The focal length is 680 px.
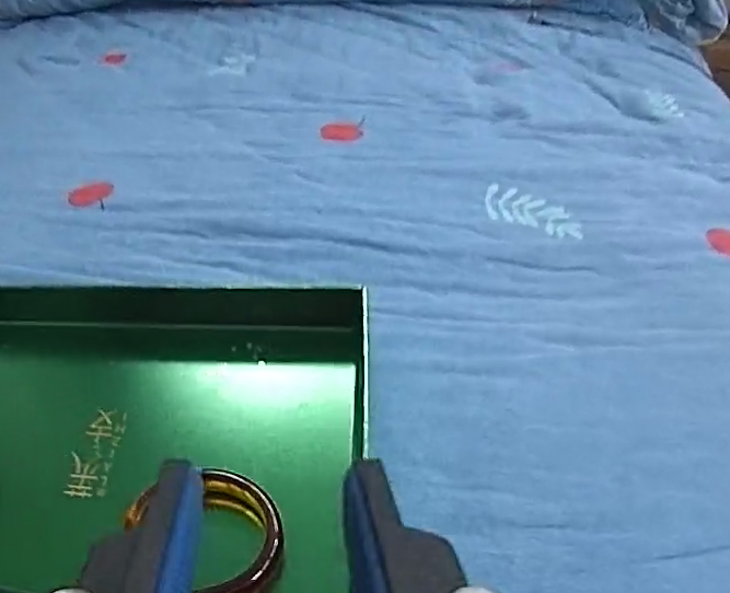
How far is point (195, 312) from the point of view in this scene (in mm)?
420

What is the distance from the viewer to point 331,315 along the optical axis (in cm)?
42.1

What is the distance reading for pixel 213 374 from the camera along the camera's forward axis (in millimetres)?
395

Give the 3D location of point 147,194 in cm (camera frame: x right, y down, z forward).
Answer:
(-19.2, -9.2, 57.0)

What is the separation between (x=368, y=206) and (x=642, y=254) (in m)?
0.231

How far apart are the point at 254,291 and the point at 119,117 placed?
1.409ft

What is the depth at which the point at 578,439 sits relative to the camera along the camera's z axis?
0.362 metres

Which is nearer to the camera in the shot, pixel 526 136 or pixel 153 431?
pixel 153 431

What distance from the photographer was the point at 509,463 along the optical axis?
349 millimetres

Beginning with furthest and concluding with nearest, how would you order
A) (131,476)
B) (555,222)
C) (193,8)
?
(193,8) > (555,222) > (131,476)

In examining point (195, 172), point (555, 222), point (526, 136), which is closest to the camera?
point (555, 222)

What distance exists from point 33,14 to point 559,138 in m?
1.031

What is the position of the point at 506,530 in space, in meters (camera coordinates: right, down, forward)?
(0.073, 0.115, 0.316)

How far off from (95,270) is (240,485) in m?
0.248

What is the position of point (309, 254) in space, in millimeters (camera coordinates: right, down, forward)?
(-42, -32, 503)

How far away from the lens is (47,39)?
1.011 meters

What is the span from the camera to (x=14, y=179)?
60.4cm

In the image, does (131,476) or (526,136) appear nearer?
(131,476)

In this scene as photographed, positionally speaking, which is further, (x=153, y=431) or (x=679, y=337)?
(x=679, y=337)

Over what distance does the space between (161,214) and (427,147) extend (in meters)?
0.269

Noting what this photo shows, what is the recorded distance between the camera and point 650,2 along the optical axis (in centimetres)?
106.2

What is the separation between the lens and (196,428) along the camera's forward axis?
36.2 centimetres

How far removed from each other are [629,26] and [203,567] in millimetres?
1115
